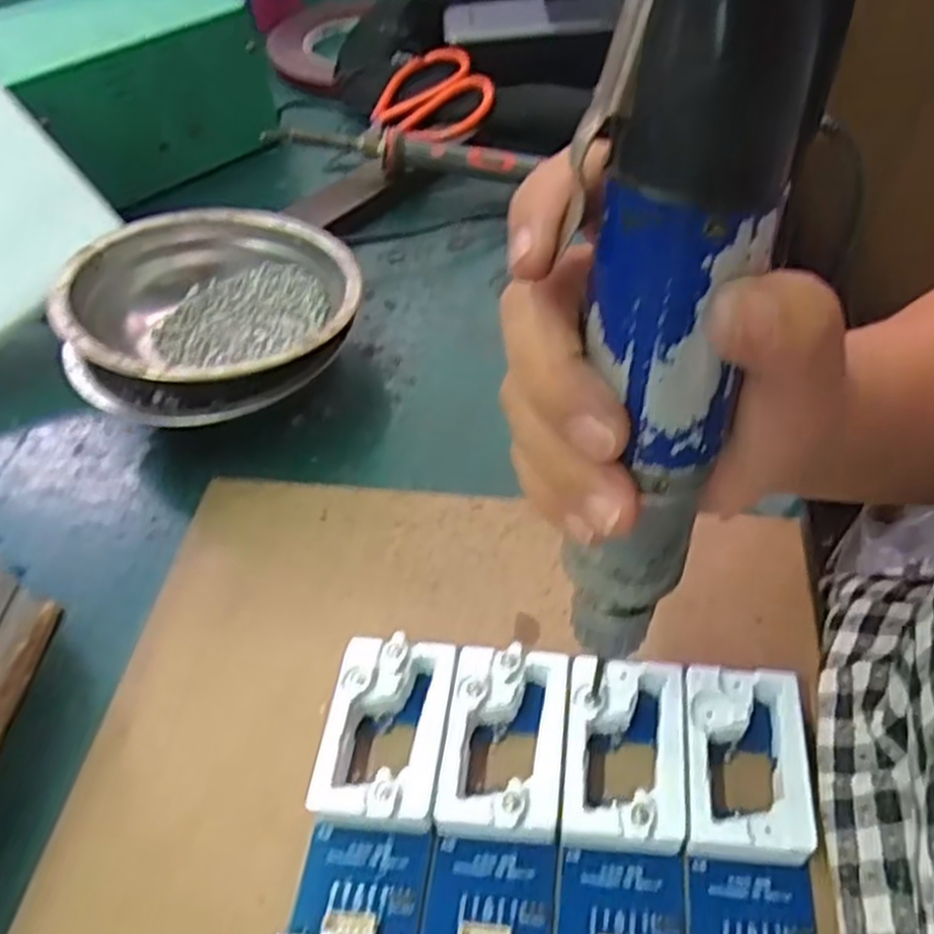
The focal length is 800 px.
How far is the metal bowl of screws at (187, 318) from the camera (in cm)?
39.3
